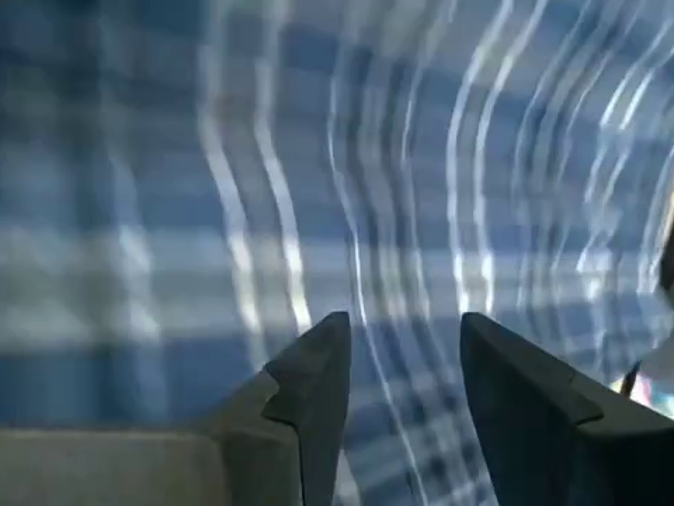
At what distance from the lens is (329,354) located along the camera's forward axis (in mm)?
80

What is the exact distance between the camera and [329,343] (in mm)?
84

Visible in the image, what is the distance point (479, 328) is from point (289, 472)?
0.05m

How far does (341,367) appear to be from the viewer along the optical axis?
8.6cm

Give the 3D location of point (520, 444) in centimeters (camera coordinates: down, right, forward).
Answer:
(3.2, 3.0, 7.2)

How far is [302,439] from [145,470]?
0.03 m

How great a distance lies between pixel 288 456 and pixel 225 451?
0.75 inches

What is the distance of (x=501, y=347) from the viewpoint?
8.2 centimetres

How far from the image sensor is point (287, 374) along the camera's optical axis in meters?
0.07

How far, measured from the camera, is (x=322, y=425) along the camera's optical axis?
7.0 cm

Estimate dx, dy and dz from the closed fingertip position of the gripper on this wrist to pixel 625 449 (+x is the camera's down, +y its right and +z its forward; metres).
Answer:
(0.002, 0.014, -0.061)

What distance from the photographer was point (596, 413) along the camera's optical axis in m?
0.06

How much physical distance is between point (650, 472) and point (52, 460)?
55mm

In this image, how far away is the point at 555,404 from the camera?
6.2cm

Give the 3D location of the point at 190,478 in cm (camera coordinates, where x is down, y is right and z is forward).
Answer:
(1.8, -1.1, 3.6)

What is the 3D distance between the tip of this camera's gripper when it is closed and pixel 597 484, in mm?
58

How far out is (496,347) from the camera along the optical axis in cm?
8.2

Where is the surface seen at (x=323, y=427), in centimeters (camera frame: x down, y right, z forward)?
(2.8, -0.2, 7.2)

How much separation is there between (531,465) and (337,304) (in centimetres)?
12.9
